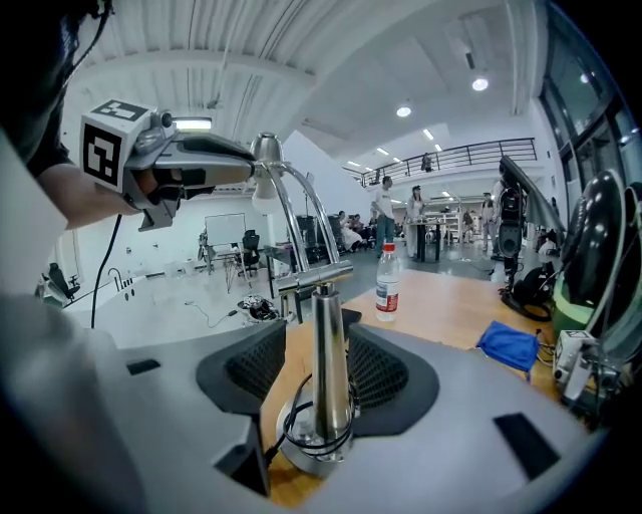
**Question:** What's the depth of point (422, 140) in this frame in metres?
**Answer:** ~3.94 meters.

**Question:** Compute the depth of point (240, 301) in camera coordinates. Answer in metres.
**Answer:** ~2.31 meters.

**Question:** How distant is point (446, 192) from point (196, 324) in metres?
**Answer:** ~7.25 meters.

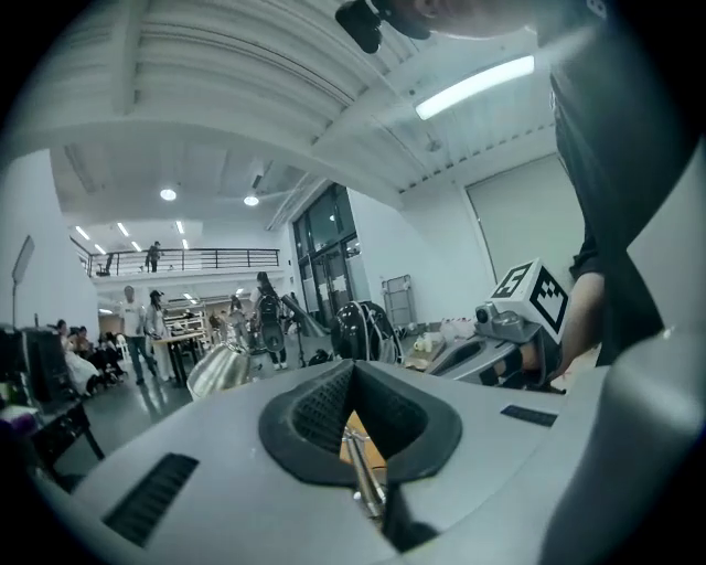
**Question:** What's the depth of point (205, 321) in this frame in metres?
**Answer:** ~4.14 meters.

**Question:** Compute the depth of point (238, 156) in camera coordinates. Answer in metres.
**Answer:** ~2.81 meters.

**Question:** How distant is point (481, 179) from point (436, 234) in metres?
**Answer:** ~1.18 meters.

